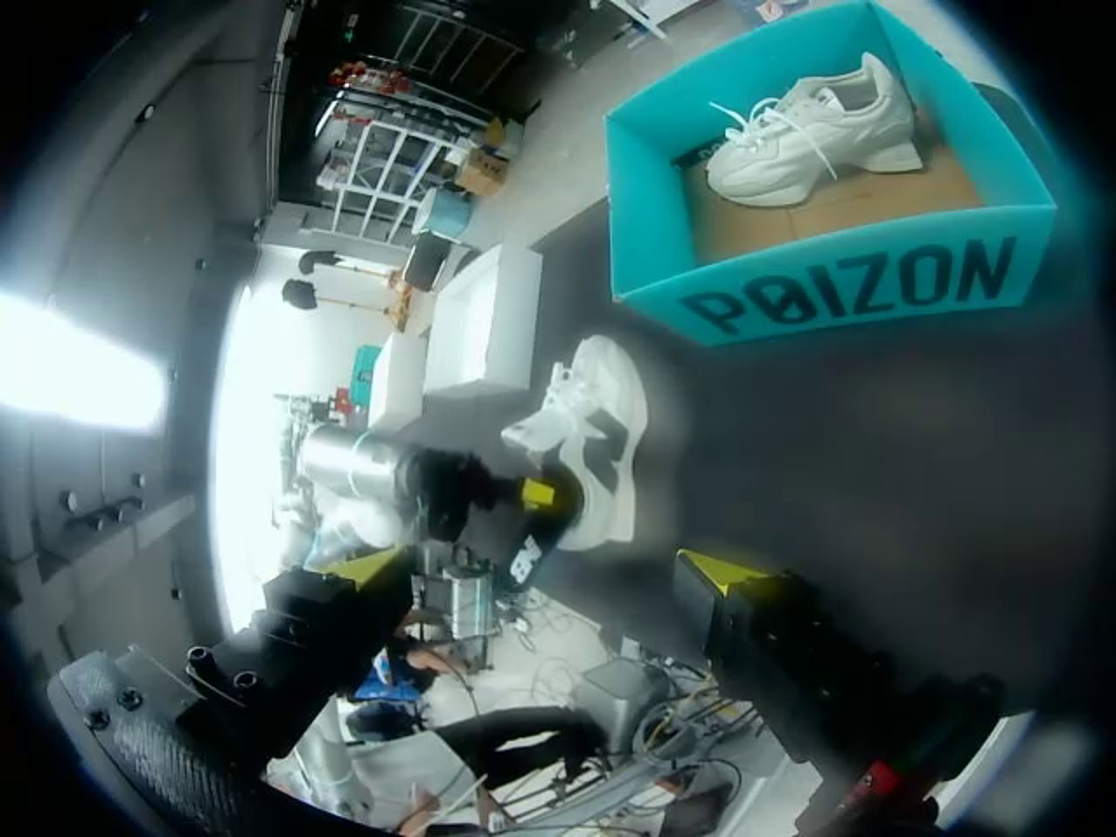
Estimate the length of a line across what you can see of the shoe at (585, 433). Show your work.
Real size ~ 23.8 cm
Edges: (552, 370), (634, 528)
Size in the image = sqrt((634 - 552)**2 + (528 - 370)**2) = 178 px
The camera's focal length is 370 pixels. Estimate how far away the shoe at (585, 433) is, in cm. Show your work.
Depth = focal length * real size / size in the image = 370 * 23.8 / 178 = 49.5 cm
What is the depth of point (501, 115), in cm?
266.5
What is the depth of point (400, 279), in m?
4.406
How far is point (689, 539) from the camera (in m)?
0.393
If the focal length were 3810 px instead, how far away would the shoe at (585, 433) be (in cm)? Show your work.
Depth = focal length * real size / size in the image = 3810 * 23.8 / 178 = 509.4 cm
